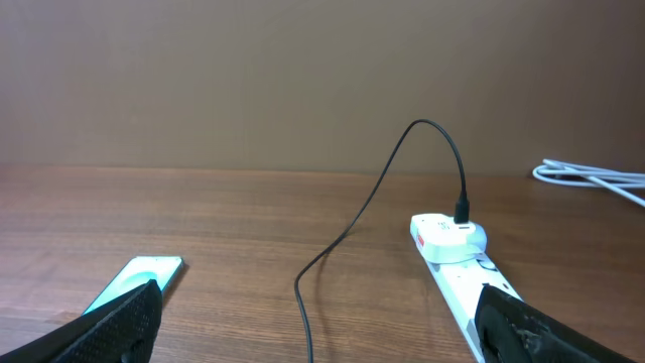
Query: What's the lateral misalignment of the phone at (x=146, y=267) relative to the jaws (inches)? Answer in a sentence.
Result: In the left-right direction, the phone at (x=146, y=267) is displaced from the claw by 8.1 in left.
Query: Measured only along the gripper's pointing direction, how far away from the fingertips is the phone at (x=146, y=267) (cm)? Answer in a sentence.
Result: In the gripper's forward direction, the gap from the tips to the phone at (x=146, y=267) measures 23.4 cm.
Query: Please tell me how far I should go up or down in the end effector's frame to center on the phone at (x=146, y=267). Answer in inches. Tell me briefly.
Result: The gripper should go 7.2 in down.
